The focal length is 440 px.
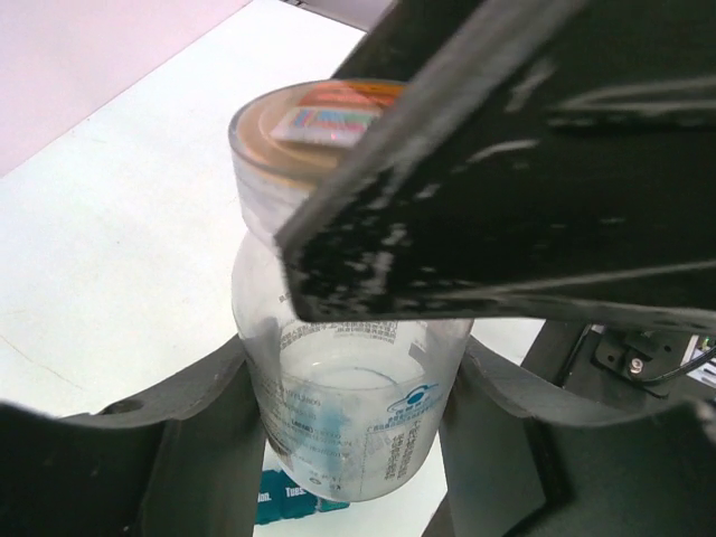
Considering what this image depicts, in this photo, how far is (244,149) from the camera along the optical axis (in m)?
0.07

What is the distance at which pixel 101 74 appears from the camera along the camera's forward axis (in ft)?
2.06

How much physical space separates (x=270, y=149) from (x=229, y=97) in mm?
674

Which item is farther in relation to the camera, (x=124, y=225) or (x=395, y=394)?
(x=124, y=225)

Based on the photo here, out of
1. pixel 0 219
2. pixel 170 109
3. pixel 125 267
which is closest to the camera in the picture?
pixel 125 267

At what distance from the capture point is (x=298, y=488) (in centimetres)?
36.2

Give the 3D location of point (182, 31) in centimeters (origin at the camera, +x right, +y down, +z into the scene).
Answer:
(-28.8, -38.6, 69.7)

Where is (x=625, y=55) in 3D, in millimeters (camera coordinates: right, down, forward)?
(27, -22, 44)

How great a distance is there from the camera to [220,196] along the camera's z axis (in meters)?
0.57

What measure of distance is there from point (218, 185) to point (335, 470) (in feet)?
1.74

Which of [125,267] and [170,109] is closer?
[125,267]

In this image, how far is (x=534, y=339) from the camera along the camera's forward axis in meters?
0.45

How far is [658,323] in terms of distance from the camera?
5.7cm

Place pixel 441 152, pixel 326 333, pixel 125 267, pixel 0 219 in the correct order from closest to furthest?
pixel 441 152 → pixel 326 333 → pixel 125 267 → pixel 0 219

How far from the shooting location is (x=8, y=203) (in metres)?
0.58

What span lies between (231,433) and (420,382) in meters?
0.04

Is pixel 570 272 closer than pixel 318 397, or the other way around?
pixel 570 272

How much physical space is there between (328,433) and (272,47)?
2.524 ft

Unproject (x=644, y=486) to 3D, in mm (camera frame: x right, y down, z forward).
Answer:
(28, 21, 43)

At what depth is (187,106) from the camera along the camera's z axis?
2.172 feet

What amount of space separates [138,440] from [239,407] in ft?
0.15

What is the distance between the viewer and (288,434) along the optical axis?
10.7 cm

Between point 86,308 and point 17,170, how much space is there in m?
0.27
